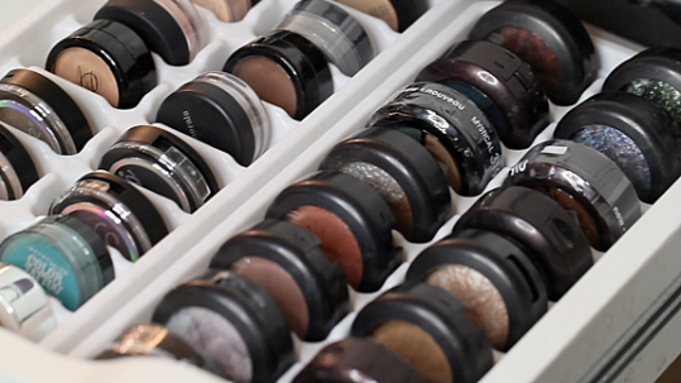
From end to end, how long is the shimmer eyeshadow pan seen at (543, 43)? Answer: 40 mm
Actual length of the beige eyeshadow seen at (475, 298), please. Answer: 27 mm
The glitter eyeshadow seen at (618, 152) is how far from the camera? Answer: 543 mm
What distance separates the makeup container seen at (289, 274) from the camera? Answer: 490 mm
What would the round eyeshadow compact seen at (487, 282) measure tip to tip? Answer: 36 mm
